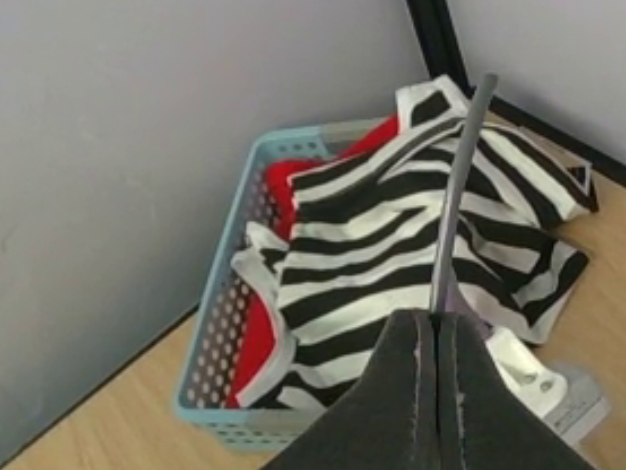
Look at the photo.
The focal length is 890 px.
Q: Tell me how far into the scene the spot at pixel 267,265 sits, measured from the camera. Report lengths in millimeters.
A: 762 millimeters.
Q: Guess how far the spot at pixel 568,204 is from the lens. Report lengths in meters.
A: 0.710 meters.
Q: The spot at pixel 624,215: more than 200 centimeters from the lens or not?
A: No.
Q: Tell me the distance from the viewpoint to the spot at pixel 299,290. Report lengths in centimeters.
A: 71.0 centimeters.
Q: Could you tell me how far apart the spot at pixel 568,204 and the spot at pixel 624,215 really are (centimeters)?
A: 7.4 centimeters.
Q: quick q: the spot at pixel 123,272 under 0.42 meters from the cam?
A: No.
